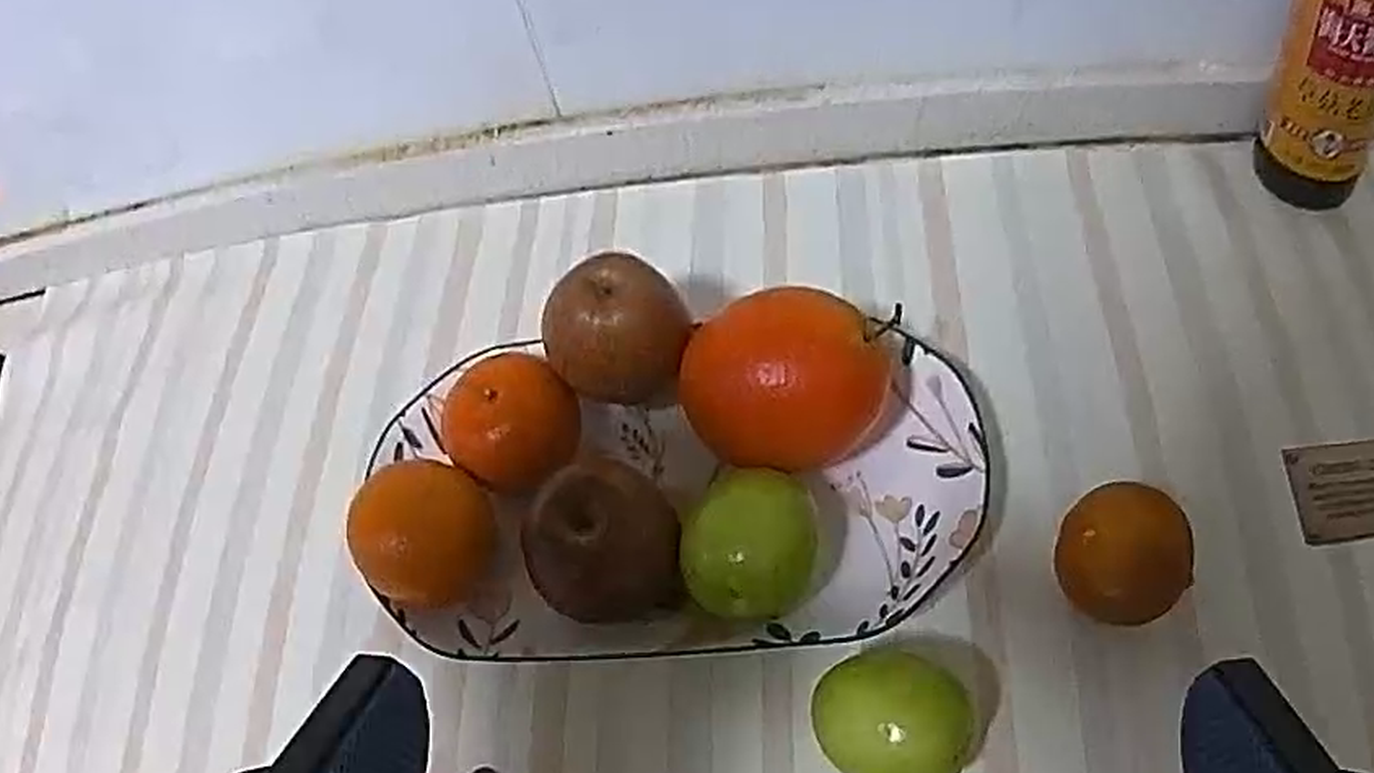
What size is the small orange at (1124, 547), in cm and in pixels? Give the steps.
Real span ≈ 5.4 cm
Opposite edges: (1124, 482), (1124, 627)
Span in pixels = 627 − 482 = 145 px
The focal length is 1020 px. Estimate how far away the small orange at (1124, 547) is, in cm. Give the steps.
Depth = focal length × real span ÷ span in pixels = 1020 × 5.4 ÷ 145 = 38.0 cm
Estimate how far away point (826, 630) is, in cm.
37.3
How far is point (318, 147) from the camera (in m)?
0.525
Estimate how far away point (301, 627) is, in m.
0.419
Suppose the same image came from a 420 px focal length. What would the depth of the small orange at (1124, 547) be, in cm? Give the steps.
Depth = focal length × real span ÷ span in pixels = 420 × 5.4 ÷ 145 = 15.6 cm
